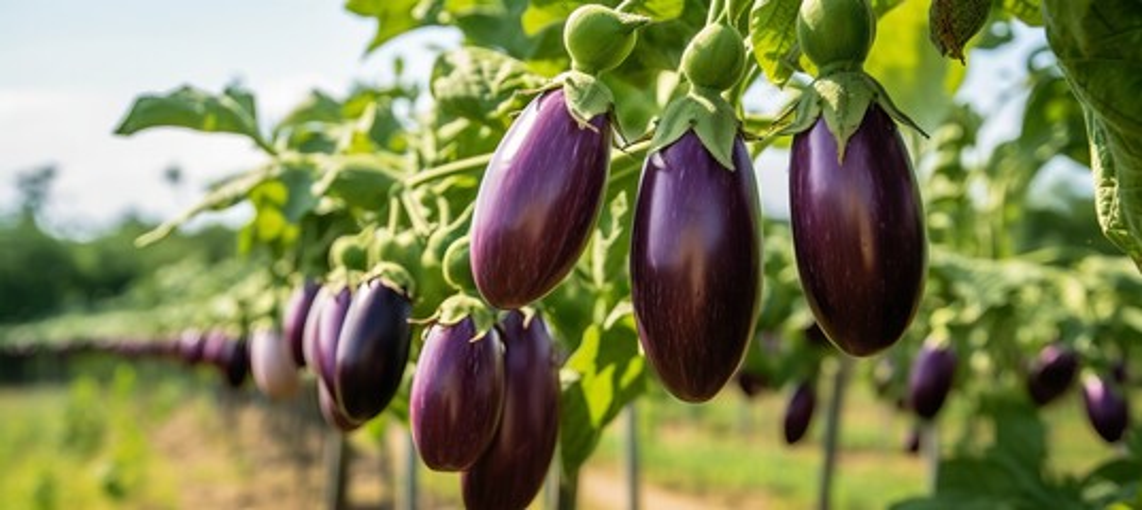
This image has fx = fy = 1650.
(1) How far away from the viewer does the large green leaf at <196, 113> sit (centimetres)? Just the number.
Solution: 137.2
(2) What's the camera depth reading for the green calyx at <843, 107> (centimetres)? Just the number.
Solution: 76.9
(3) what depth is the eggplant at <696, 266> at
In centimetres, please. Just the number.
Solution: 77.0
